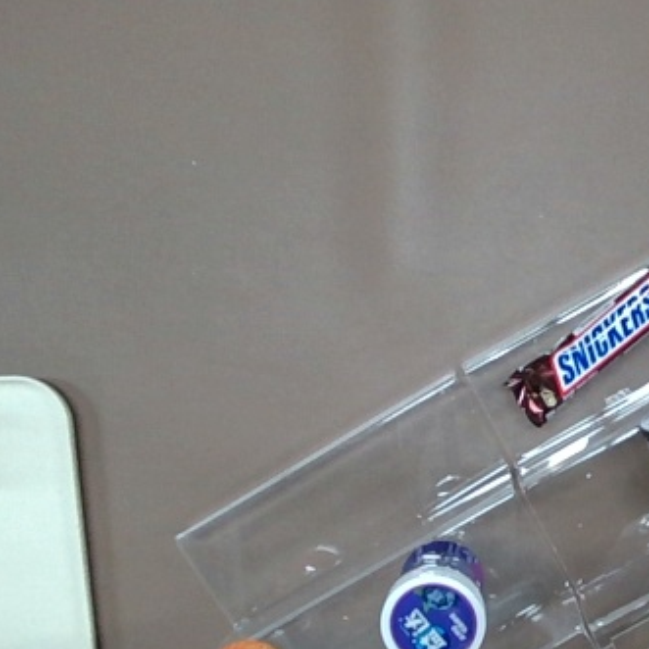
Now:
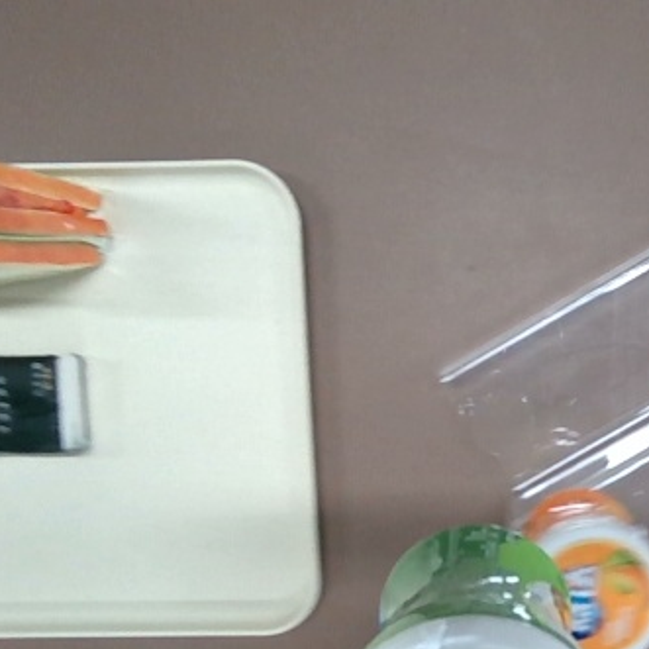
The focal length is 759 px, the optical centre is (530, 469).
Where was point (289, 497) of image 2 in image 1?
[73, 623]
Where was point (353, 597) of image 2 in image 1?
out of view
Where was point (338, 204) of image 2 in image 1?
[102, 404]
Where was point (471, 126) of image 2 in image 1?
[201, 345]
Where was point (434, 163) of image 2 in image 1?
[174, 373]
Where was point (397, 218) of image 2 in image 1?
[148, 414]
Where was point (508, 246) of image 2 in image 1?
[234, 434]
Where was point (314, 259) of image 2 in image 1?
[86, 445]
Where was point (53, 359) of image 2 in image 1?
out of view
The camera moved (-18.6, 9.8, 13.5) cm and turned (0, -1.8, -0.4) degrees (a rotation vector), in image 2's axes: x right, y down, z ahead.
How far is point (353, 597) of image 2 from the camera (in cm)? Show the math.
Same point in image 1: out of view, so can't triangulate
Depth ≈ 44.8 cm
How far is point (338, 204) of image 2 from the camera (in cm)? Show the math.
Same point in image 1: (102, 404)
Lens distortion: small
With the camera's turn undone = (102, 404) rotated by (0, 1.8, 0.4) degrees = (133, 402)
Shift in x = 133 - 338 = -205 px
Pixels from centre = 133 - 530 = -397 px
Depth = (focal length · move right - pixels from centre · move ahead) / shift = (759 · (-18.6) - (-397) · 13.5) / (-205) = (-14117.4 - (-5359.5)) / (-205) = -8757.9 / (-205) = 42.7 cm
